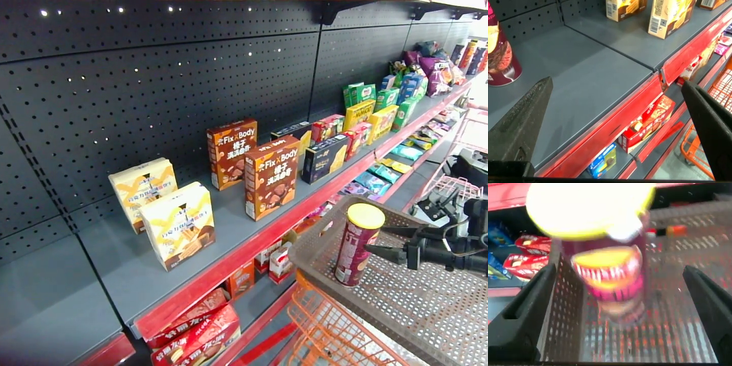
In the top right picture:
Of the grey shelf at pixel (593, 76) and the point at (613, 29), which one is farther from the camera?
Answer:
point at (613, 29)
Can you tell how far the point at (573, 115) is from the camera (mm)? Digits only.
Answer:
230
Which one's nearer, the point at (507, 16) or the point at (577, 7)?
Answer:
point at (507, 16)
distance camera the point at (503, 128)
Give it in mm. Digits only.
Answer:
76
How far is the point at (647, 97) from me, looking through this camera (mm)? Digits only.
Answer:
296
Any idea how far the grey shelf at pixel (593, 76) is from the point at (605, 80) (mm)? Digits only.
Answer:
22
